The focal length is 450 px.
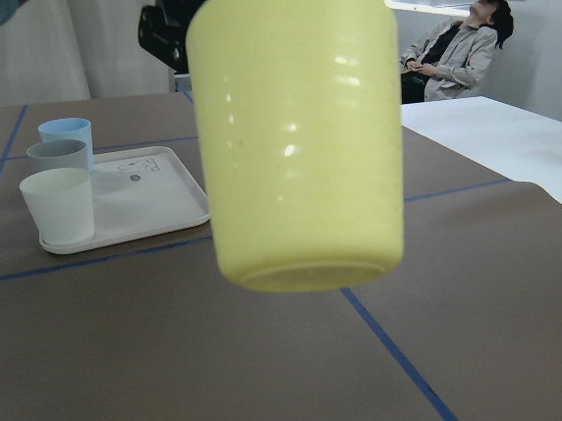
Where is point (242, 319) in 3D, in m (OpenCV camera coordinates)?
(-0.039, 0.109, 0.454)

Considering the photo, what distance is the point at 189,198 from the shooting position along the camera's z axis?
2.252 feet

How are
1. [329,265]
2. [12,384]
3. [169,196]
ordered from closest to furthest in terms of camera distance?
[329,265] → [12,384] → [169,196]

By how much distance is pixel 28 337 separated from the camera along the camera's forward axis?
434mm

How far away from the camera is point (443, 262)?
539 mm

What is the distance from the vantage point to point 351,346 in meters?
0.420

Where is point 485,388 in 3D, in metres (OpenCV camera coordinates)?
(0.172, 0.149, 0.377)

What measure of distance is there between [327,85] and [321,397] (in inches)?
11.72

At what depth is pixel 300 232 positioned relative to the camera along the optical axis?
5.46 inches

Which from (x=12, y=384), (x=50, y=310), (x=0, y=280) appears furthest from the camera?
(x=0, y=280)

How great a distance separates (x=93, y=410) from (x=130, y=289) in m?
0.153

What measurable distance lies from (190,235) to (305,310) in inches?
8.17

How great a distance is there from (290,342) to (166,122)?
73.5 centimetres

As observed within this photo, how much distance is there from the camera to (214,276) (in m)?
0.517

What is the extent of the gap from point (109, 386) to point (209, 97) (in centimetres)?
31.7

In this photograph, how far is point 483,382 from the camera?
38.2 cm

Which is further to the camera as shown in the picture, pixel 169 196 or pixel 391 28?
pixel 169 196

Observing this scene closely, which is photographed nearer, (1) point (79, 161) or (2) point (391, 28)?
(2) point (391, 28)

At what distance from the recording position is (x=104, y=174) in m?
0.769

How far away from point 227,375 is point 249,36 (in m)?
0.317

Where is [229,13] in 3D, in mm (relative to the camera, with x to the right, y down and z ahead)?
(-17, -65, 149)

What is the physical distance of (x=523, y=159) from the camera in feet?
3.639

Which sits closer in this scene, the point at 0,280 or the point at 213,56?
the point at 213,56
